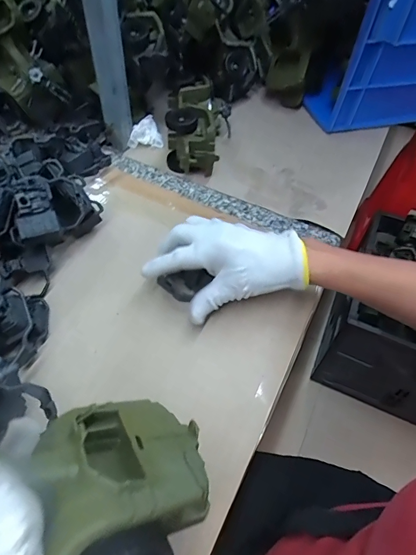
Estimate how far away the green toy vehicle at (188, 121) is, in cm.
56.3
